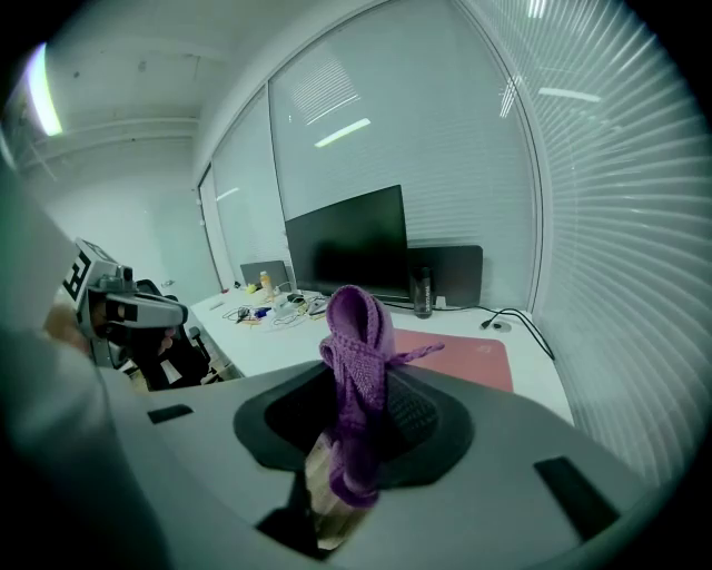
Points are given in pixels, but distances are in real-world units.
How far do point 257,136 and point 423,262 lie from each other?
4.705 feet

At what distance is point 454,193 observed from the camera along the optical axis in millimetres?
525

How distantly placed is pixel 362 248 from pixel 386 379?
527mm

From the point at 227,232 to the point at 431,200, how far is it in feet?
6.494

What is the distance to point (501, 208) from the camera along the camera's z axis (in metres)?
0.455

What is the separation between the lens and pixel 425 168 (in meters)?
0.544

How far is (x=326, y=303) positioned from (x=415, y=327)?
49.9 cm

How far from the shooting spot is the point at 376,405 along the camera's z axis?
0.078m

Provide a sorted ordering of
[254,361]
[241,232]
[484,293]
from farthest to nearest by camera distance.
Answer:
[241,232] > [484,293] > [254,361]

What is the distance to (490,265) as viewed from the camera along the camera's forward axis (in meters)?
0.535

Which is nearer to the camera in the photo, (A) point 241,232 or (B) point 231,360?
(B) point 231,360

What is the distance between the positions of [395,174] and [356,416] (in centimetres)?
74.6

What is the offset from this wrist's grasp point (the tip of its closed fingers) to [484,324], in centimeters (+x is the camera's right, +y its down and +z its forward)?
(42.5, 9.0, 35.9)

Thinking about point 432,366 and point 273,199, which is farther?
point 273,199

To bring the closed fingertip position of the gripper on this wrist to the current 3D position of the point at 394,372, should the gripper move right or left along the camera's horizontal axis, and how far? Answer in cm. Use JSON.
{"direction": "right", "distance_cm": 2.6}

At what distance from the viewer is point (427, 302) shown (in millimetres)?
581

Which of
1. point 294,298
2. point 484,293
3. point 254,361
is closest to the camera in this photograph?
point 254,361

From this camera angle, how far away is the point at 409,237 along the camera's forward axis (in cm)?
67.1

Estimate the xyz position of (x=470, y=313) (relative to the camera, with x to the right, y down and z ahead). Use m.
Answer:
(0.434, 0.125, 0.568)

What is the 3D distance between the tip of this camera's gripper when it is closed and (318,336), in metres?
0.546

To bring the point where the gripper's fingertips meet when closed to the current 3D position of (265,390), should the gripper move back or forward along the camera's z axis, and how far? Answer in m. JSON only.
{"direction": "back", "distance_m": 0.049}

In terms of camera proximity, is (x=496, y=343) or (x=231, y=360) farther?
(x=231, y=360)

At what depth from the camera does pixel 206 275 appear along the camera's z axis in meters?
2.198

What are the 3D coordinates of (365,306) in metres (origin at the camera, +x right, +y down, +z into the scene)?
(0.005, 0.016, 0.101)

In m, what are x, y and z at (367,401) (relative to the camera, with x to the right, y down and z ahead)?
(0.006, 0.064, 0.078)

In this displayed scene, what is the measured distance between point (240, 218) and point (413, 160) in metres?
1.484

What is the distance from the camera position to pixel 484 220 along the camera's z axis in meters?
0.501
